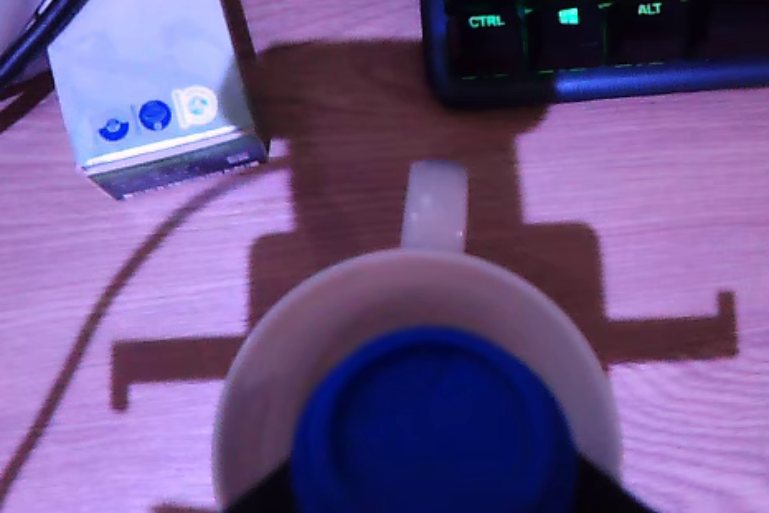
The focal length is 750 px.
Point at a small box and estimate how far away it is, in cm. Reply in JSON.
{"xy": [157, 99], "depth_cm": 20.8}
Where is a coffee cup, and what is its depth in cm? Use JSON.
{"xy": [263, 365], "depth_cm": 15.5}
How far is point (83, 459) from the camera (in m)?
0.22
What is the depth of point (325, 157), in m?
0.24
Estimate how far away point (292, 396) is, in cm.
16.5
